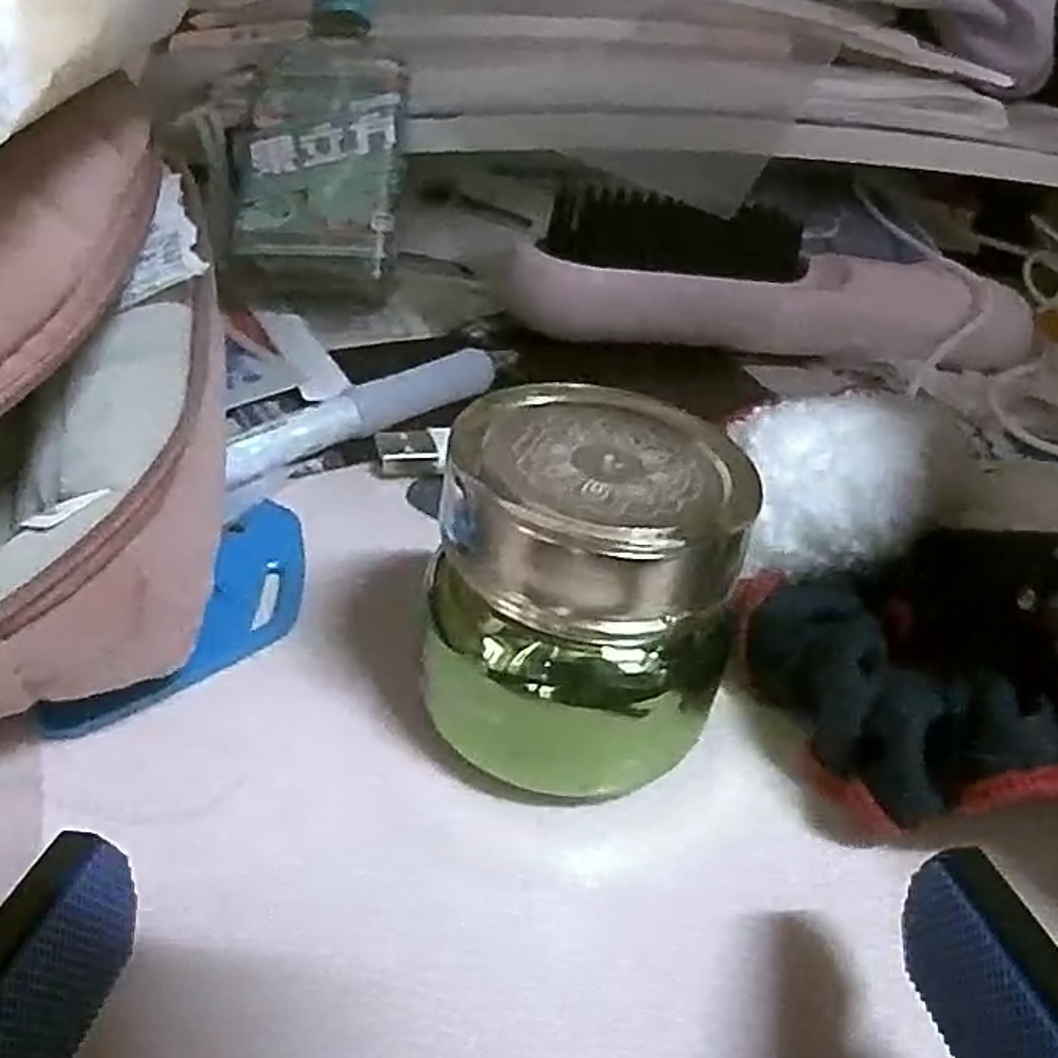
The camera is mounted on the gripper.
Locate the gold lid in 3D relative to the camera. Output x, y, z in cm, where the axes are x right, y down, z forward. (1.1, -1.0, 12.6)
